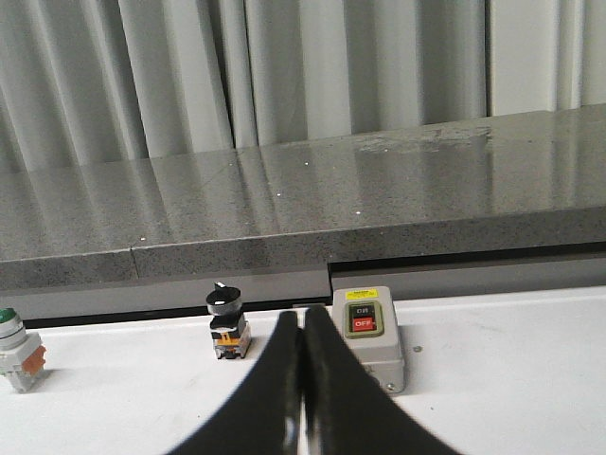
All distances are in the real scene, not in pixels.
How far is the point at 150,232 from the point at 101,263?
2.73 inches

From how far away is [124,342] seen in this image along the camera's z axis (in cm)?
52.9

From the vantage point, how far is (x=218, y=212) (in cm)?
63.2

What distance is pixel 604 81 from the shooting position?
3.307ft

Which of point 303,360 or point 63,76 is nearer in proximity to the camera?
point 303,360

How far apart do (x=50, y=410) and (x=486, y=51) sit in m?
1.023

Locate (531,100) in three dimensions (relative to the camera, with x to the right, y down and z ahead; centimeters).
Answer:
(50.7, -25.3, 103.0)

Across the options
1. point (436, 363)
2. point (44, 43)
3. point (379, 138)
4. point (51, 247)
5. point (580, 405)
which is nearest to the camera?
point (580, 405)

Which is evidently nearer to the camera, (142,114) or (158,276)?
(158,276)

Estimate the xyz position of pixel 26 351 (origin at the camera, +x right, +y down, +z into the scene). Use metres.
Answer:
(-0.268, 0.132, 0.461)

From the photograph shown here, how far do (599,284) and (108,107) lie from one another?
1.080m

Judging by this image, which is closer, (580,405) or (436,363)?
(580,405)

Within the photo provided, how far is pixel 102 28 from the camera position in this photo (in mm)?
1063

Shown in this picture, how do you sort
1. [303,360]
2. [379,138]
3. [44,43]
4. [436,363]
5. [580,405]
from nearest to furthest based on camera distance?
[303,360] < [580,405] < [436,363] < [379,138] < [44,43]

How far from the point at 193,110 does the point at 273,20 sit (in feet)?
0.908

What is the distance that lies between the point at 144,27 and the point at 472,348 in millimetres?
984

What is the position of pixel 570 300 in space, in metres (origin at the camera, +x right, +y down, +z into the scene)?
(0.280, 0.086, 0.487)

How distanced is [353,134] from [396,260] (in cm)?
62.7

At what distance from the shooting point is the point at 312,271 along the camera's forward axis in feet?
1.752

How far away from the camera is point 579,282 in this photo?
505 millimetres

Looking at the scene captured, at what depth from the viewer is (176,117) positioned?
3.804ft

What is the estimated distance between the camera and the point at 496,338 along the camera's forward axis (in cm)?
44.1

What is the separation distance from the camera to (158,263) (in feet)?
1.765
